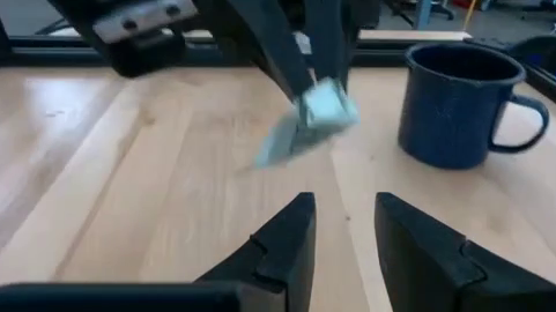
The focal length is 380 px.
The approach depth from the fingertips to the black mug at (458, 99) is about 7.8 inches.
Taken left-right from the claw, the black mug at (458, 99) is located 4.4 inches right.
